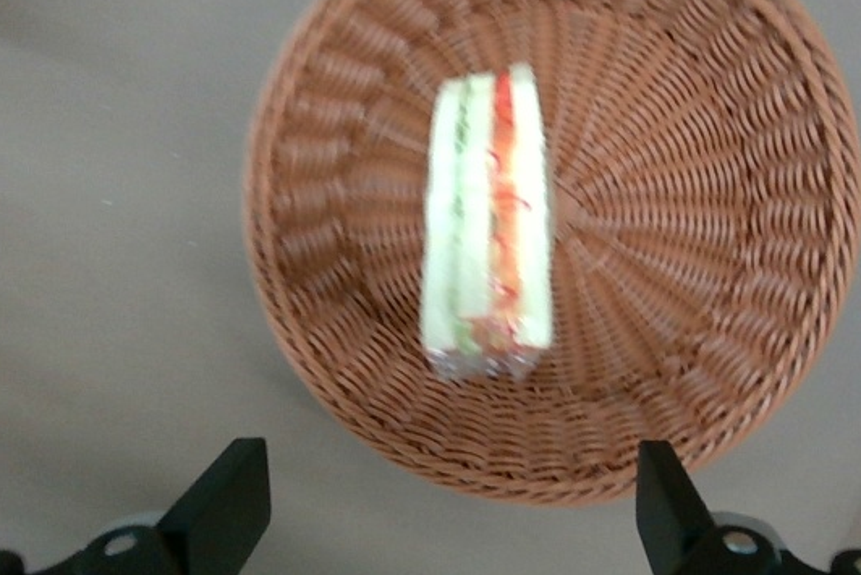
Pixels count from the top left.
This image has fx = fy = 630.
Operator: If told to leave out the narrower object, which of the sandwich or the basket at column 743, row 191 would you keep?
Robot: the basket
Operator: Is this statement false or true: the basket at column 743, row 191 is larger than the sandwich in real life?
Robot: true
